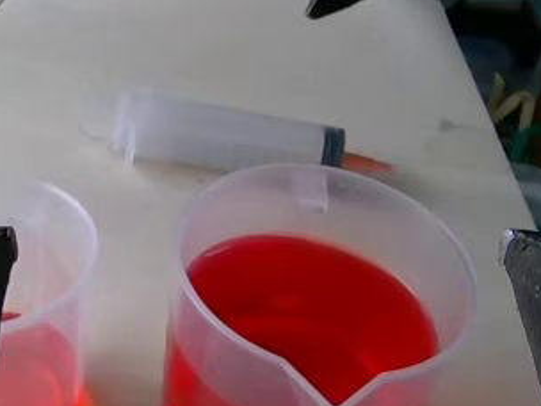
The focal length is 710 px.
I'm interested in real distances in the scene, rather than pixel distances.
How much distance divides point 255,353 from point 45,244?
0.11 m

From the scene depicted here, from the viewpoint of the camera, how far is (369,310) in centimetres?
24.7

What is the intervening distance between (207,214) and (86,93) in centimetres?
26.0

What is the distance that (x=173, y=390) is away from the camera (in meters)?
0.21

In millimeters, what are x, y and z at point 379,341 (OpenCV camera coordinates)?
(37, 47, 245)

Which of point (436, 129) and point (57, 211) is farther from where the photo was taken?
point (436, 129)

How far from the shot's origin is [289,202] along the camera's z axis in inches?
9.68

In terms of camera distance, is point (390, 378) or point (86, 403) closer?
point (390, 378)

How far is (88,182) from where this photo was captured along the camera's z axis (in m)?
0.38

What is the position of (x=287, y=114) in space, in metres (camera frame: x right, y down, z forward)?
(0.010, -0.059, 0.473)

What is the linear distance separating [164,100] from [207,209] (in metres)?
0.18

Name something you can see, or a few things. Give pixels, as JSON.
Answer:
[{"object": "little red liquid", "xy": [24, 396]}]

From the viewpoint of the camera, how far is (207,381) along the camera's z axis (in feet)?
0.63

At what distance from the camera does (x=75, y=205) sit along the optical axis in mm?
233

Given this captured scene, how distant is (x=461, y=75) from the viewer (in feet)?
1.86

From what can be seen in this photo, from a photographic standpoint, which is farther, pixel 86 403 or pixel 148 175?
pixel 148 175

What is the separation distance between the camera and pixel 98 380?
0.28 m

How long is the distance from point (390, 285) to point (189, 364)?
3.11 inches
